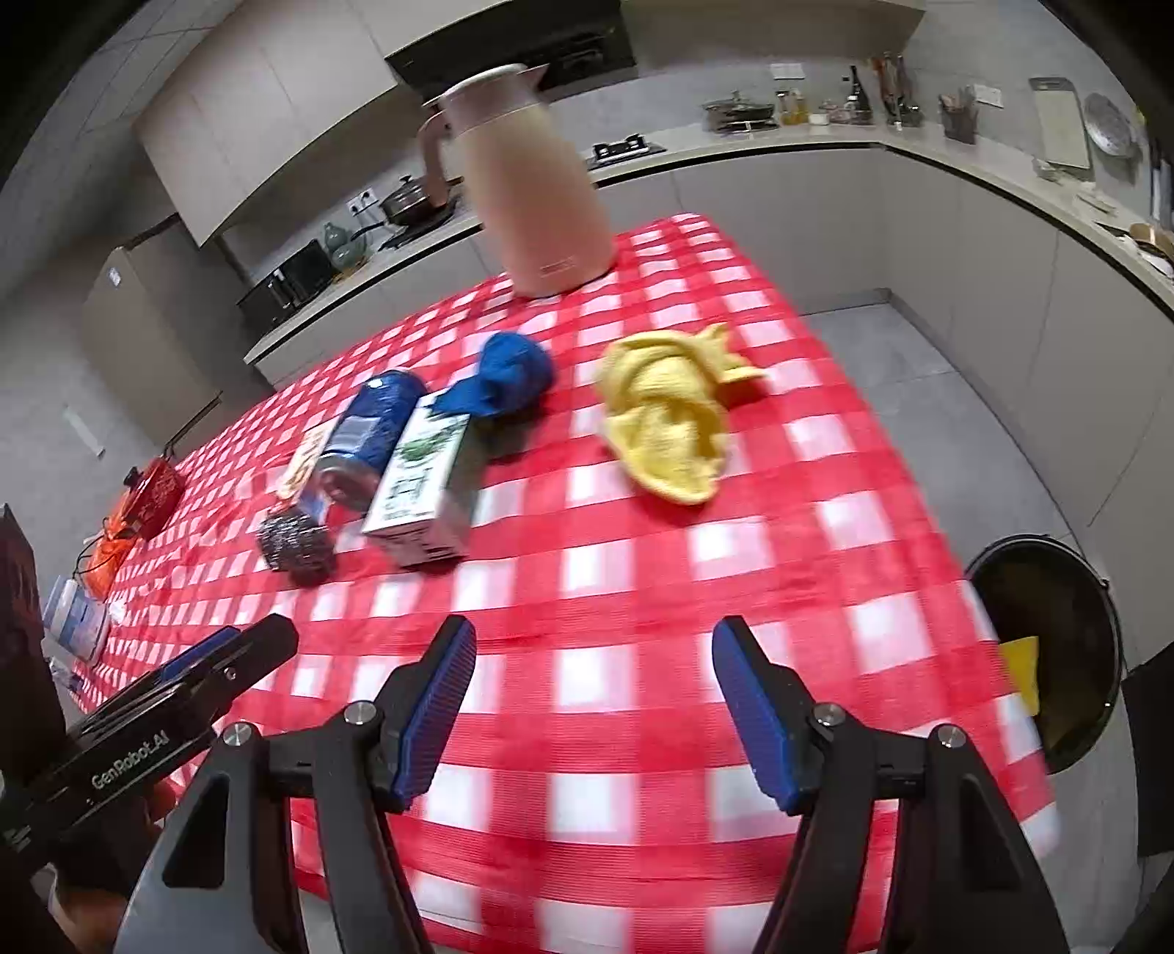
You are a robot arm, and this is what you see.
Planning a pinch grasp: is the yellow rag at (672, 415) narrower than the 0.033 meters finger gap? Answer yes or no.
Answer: no
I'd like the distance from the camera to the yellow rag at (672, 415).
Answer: around 0.220 meters
